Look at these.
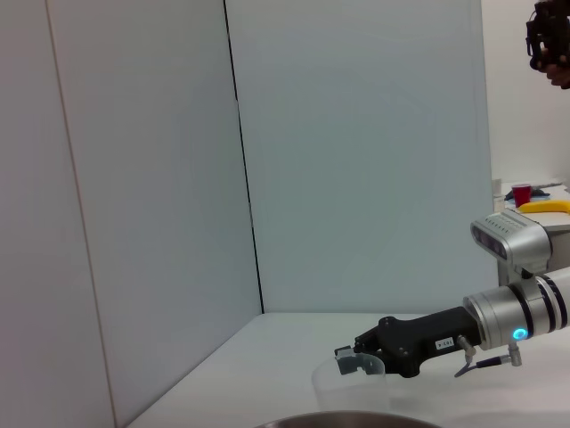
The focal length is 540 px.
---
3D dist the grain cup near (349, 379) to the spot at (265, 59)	0.567 metres
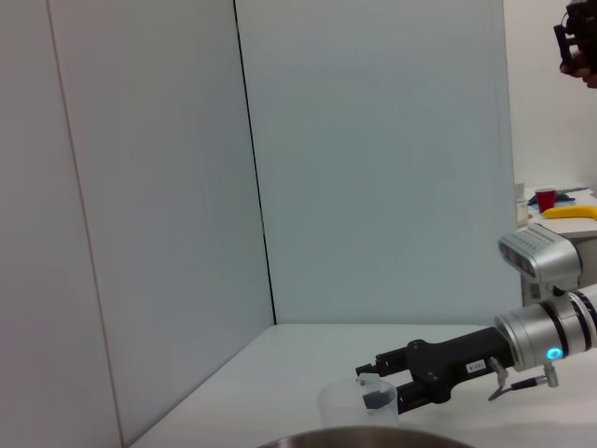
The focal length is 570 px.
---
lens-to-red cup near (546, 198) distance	2.080 metres
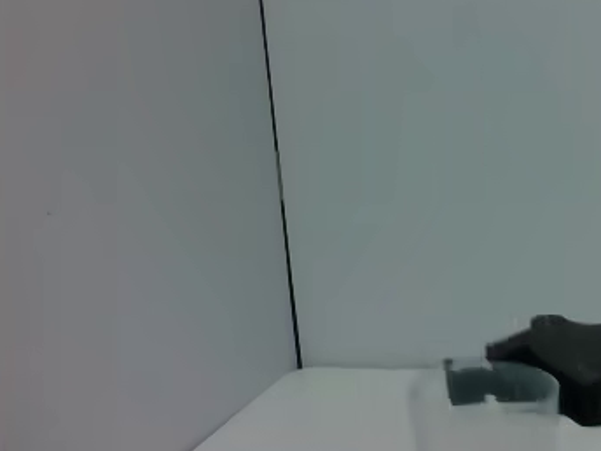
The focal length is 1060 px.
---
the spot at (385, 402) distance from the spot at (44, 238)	0.341 metres
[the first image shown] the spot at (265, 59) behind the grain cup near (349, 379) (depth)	0.380 metres
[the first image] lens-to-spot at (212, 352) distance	0.823 metres
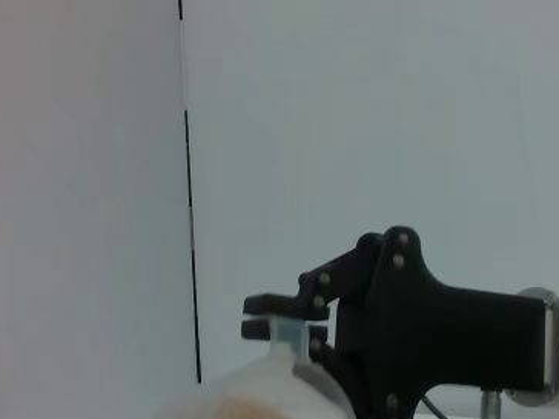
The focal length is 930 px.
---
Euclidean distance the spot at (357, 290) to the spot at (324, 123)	0.479 metres
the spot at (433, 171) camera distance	0.870 metres
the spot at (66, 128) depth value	0.745 metres
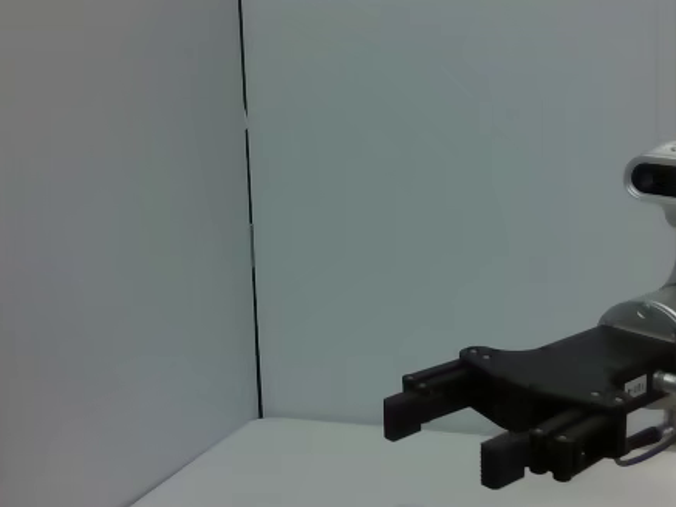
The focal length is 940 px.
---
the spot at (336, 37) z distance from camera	0.894 metres
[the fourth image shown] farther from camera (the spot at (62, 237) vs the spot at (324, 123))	the spot at (324, 123)
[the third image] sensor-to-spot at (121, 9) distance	0.737 metres
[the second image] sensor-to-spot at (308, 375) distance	0.755 metres
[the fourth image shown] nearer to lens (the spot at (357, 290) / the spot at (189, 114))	the spot at (357, 290)
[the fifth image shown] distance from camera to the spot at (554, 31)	0.832 metres
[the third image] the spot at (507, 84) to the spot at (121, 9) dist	0.323 metres
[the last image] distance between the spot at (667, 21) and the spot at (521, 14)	0.117 metres
